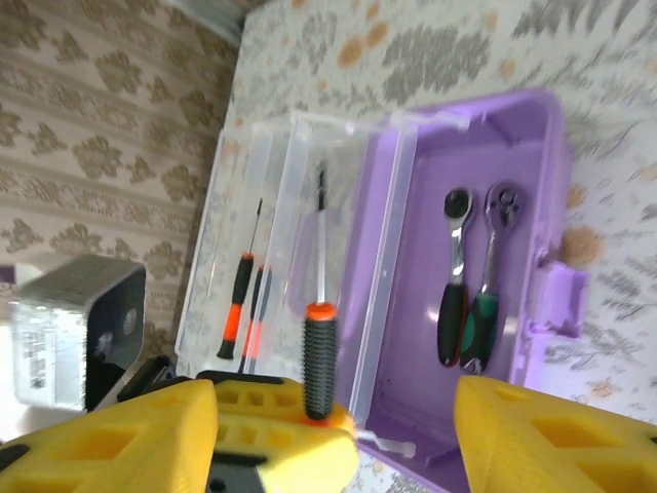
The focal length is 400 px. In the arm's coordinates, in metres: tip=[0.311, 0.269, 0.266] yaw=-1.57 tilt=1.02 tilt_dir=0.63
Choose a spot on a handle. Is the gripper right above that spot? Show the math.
Handle: pixel (479, 333)
Going straight down, the gripper lands at: (591, 380)
Gap right in the picture ≈ -0.064 m
Gap up in the picture ≈ 0.036 m
Picture right, in the arm's axes = (cos(yaw), sin(yaw)) = (cos(-1.57), sin(-1.57)) = (0.001, -1.000)
Picture up, in the arm's axes = (-sin(yaw), cos(yaw)) = (1.000, 0.001)
Move = gap right × picture right + gap up × picture up = -0.064 × (0.001, -1.000) + 0.036 × (1.000, 0.001) = (0.036, 0.064) m
Goal = tip + move = (0.311, 0.269) + (0.036, 0.064) = (0.347, 0.333) m
Length of the move = √(0.036² + 0.064²) = 0.073 m
Lined up (within 0.02 m)? 0.073 ≥ 0.02, so no
